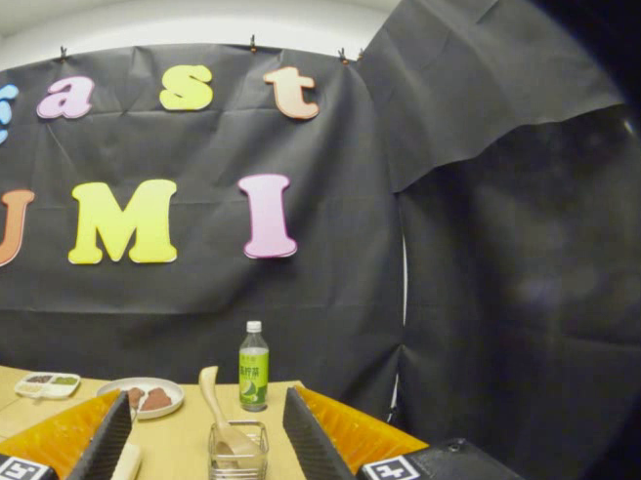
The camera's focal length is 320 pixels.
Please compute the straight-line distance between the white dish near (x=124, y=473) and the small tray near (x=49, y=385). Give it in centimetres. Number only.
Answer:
42.6
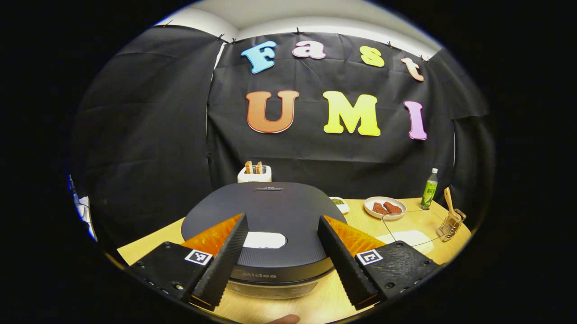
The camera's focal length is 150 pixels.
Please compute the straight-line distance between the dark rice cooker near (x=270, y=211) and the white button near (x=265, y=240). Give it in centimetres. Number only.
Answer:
5.3
